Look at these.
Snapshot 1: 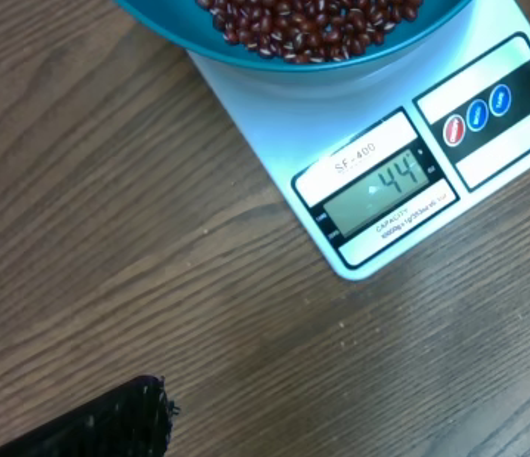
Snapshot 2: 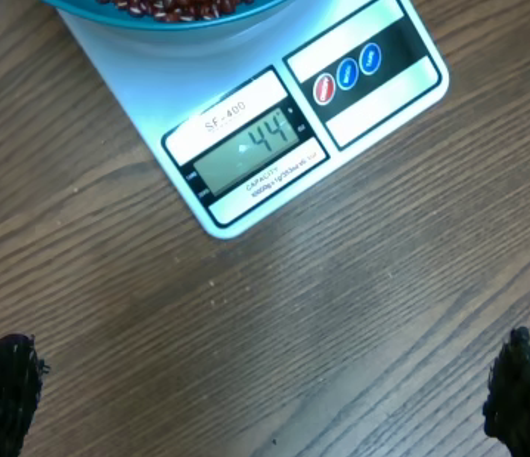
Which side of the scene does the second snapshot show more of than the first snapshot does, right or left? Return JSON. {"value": "right"}
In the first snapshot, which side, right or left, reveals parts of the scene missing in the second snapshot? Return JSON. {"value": "left"}
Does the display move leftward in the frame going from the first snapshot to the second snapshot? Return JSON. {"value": "yes"}
